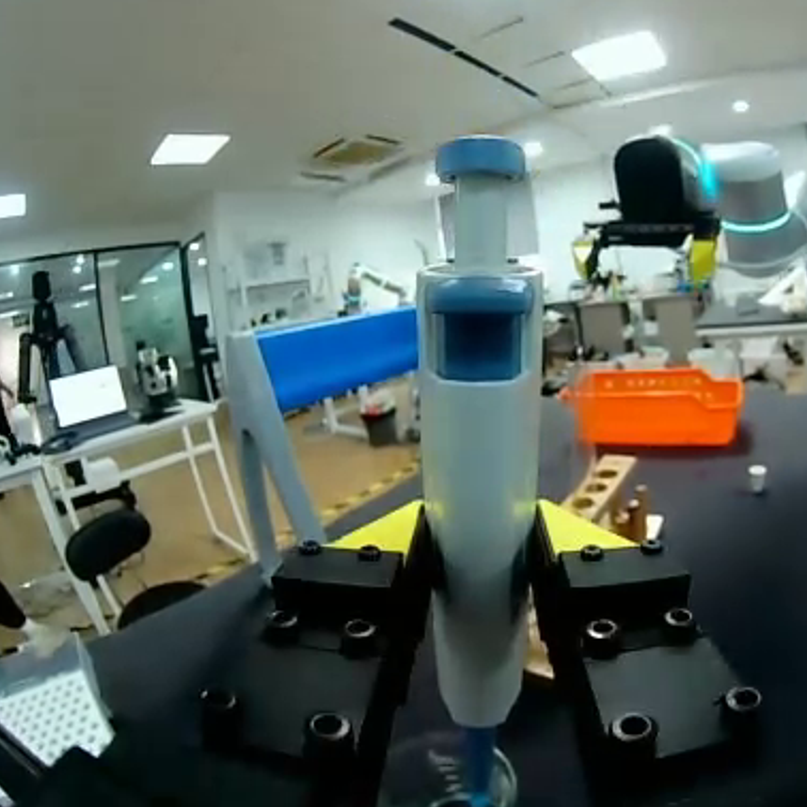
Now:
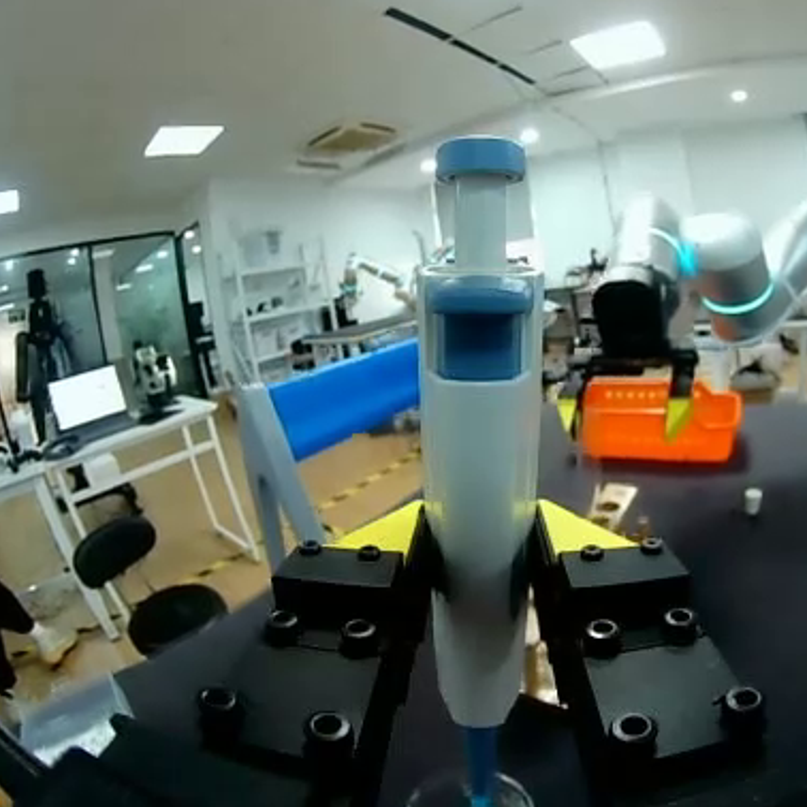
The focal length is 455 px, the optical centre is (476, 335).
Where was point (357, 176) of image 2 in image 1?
[363, 188]
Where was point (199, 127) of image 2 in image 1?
[205, 135]
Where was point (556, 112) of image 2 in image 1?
[559, 124]
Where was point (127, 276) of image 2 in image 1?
[132, 287]
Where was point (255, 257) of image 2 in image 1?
[259, 268]
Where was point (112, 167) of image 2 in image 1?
[117, 174]
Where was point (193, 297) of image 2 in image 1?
[197, 310]
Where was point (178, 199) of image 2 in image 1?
[183, 209]
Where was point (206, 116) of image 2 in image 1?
[212, 124]
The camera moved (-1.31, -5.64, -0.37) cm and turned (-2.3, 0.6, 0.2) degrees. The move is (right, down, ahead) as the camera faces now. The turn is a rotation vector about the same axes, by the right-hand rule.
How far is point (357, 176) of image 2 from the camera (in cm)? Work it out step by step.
In image 1: (363, 188)
Lens distortion: too large to triangulate
Depth ≈ 517.2 cm
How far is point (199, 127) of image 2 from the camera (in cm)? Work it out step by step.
In image 1: (205, 135)
Lens distortion: too large to triangulate
Depth ≈ 281.2 cm
